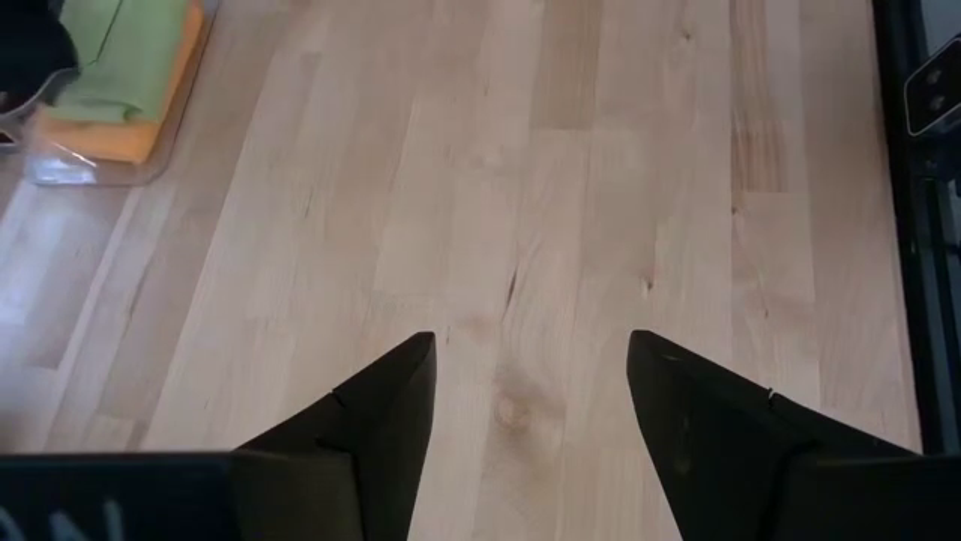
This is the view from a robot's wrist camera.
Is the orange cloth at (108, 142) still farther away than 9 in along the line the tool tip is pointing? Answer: Yes
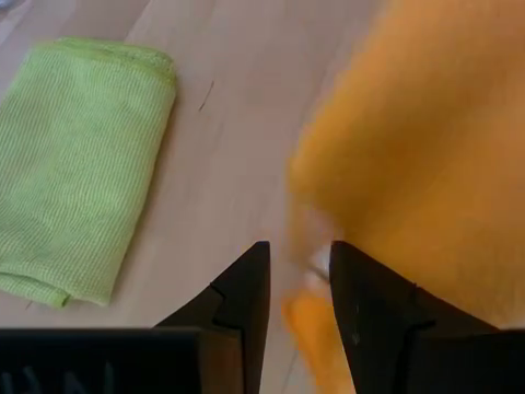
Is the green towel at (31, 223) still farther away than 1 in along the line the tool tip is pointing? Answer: Yes
